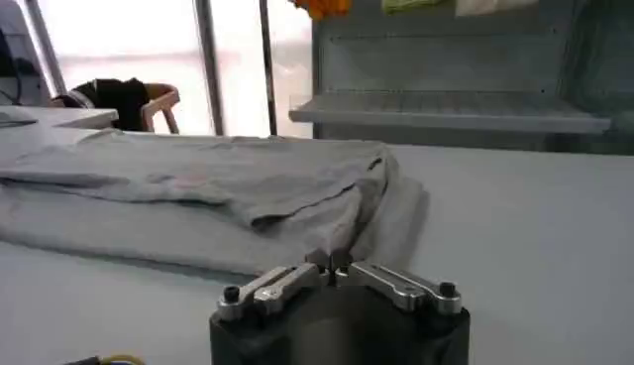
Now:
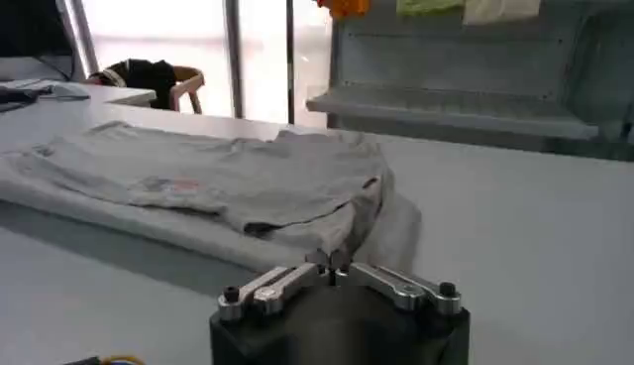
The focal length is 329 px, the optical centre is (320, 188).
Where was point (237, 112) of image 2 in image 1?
[217, 128]
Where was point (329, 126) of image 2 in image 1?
[315, 136]
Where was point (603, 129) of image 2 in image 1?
[616, 122]
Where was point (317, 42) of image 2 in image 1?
[297, 49]
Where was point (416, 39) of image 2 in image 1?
[402, 39]
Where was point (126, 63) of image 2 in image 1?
[93, 84]
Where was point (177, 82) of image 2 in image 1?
[150, 100]
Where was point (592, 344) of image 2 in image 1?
out of view
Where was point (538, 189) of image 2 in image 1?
[598, 204]
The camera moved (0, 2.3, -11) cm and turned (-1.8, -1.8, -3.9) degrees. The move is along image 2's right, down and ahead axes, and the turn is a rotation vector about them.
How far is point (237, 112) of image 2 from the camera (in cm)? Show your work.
Match in image 1: (217, 128)
Lens distortion: small
Without the rotation = (217, 128) rotated by (1.8, 1.8, 3.9) degrees = (232, 111)
Disparity in x = 232 - 237 = -5 px, too small to triangulate
Depth: about 202.5 cm
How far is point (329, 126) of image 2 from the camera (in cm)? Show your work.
Match in image 1: (315, 136)
Lens distortion: small
Without the rotation = (315, 136) rotated by (1.8, 1.8, 3.9) degrees = (329, 125)
Disparity in y = 125 - 126 = -1 px, too small to triangulate
Depth: about 157.0 cm
